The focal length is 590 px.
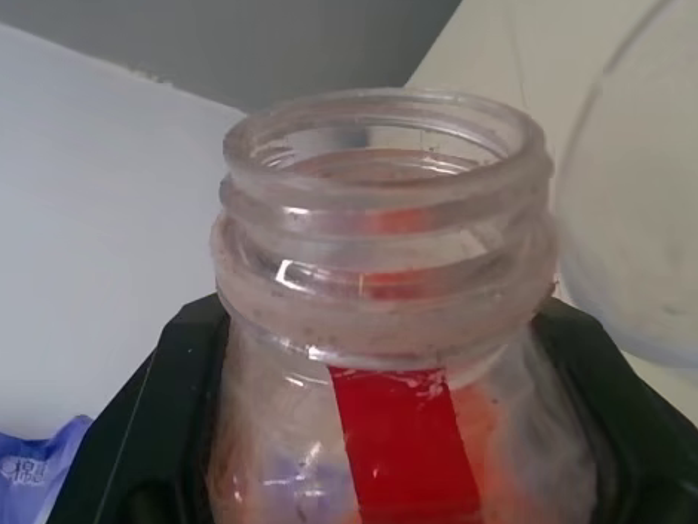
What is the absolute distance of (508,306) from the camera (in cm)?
6.9

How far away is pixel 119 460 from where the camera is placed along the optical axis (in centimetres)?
6.1

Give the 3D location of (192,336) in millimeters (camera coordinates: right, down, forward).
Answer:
(-20, 9, 73)

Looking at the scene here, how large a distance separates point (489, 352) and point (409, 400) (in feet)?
0.04

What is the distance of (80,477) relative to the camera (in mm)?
60

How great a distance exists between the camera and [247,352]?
0.07m

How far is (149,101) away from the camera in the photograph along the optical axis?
0.77 metres

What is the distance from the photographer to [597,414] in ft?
0.22

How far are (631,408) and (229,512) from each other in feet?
0.15

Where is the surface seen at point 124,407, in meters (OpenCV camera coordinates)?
(-0.026, 0.017, 0.067)

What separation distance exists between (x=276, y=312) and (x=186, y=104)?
78.4 cm

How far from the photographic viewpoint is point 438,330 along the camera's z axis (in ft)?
0.22

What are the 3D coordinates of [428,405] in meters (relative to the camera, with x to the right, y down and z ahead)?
(0.009, 0.016, 0.065)

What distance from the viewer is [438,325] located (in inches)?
2.64

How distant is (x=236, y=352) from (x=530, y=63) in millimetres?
423

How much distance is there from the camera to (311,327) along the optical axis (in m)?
0.07
